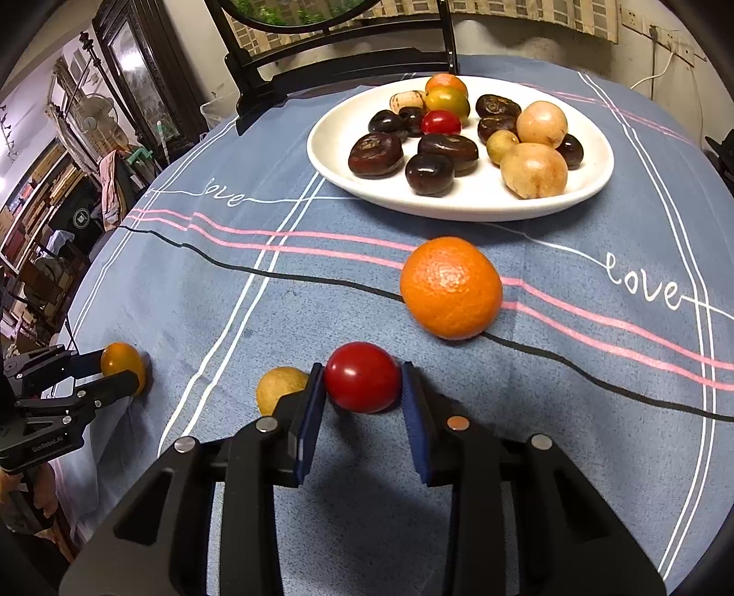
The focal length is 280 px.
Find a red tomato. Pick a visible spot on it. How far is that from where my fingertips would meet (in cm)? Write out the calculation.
Where the fingertips would meet: at (366, 377), depth: about 12.9 cm
Red tomato: at (363, 383), depth: about 10.4 cm
Forward = object depth - fingertip depth = 10.4 - 12.9 = -2.5 cm
Right of the fingertips: about -0.1 cm
Down from the fingertips: about -0.4 cm
Straight-line distance = sqrt(forward^2 + right^2 + down^2) = sqrt((-2.5)^2 + (-0.1)^2 + (-0.4)^2) = 2.5 cm
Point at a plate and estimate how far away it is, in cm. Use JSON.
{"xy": [459, 206], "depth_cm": 12.5}
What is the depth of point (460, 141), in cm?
16.5
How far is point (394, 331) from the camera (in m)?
0.14
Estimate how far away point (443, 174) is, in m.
0.16
